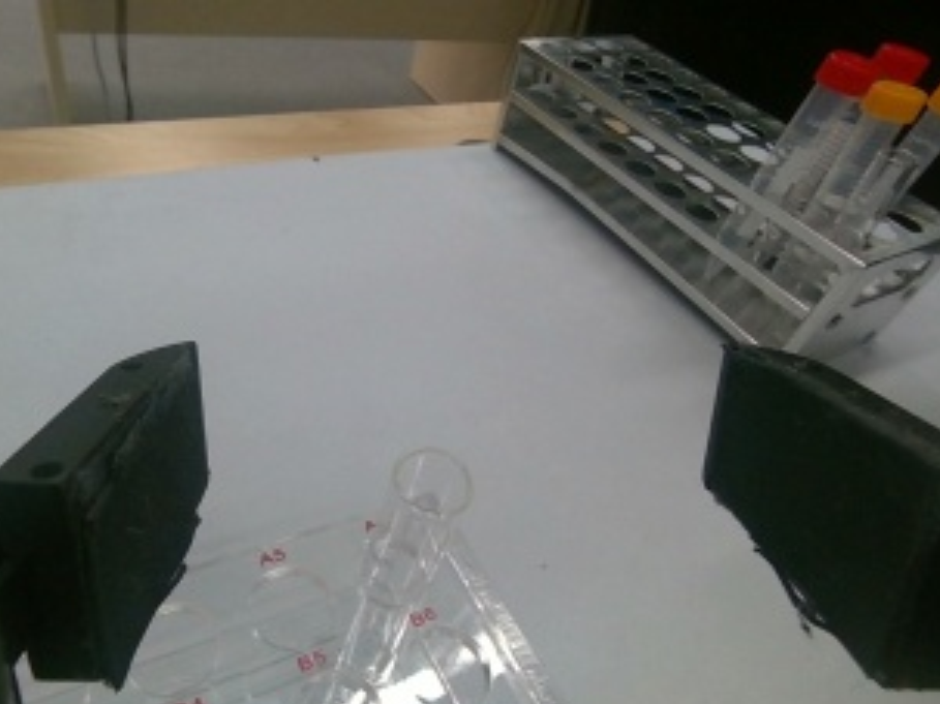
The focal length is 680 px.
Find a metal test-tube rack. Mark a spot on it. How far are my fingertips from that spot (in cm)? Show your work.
Where the fingertips would meet: at (447, 383), depth ≈ 11.2 cm
Metal test-tube rack: at (600, 131), depth ≈ 40.9 cm
Forward = object depth - fingertip depth = 40.9 - 11.2 = 29.7 cm
Right of the fingertips ≈ 12.0 cm
Down from the fingertips ≈ -14.8 cm
Total distance = √(forward² + right² + down²) = √(29.7² + 12.0² + (-14.8)²) = 35.3 cm
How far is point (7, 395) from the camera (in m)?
0.251
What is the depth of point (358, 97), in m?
2.166
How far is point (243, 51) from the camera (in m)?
2.276
